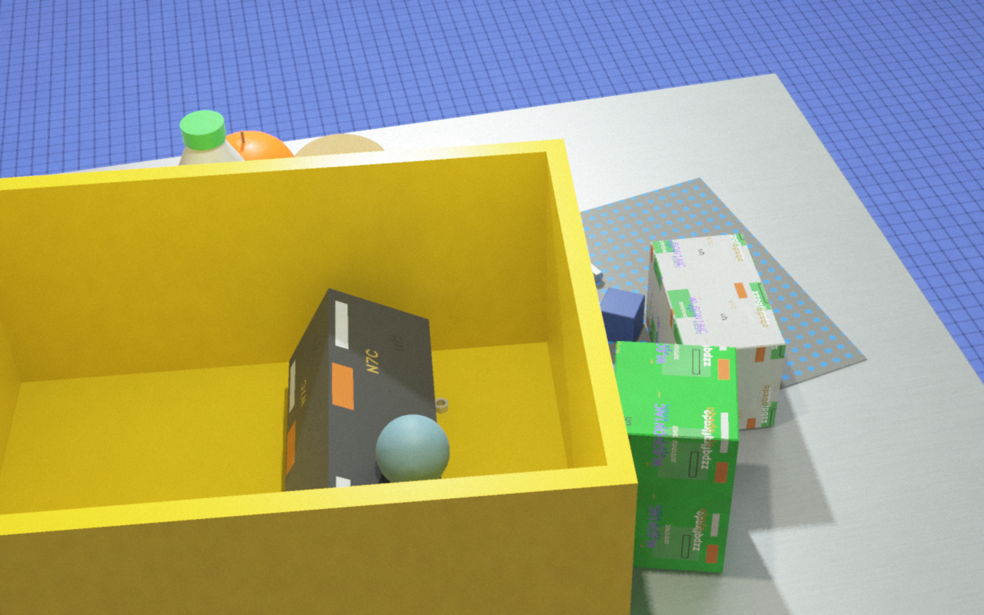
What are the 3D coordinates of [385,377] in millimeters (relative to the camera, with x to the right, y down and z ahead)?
(-67, 44, 906)

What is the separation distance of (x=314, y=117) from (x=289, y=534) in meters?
1.879

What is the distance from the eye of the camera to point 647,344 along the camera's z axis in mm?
869

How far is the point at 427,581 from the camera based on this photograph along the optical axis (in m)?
0.754

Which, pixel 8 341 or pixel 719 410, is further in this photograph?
pixel 8 341

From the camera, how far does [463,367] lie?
40.30 inches

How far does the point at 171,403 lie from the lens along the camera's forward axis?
1.005m

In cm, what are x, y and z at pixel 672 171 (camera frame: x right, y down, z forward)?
(14.9, -11.3, 120.0)

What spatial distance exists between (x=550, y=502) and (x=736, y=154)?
571mm

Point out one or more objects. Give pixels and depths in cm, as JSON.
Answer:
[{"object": "cube", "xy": [622, 314], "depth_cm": 102.5}, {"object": "nut", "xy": [441, 402], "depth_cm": 99.5}]

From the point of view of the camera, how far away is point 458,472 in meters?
0.949

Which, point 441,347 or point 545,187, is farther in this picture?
point 441,347

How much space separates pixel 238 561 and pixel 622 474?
0.650 ft

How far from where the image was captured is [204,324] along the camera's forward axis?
1.003 metres

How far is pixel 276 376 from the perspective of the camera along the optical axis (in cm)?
102.2

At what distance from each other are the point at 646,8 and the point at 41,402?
198.6 centimetres

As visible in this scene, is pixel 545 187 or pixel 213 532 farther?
pixel 545 187

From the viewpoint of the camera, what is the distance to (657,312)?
1006mm
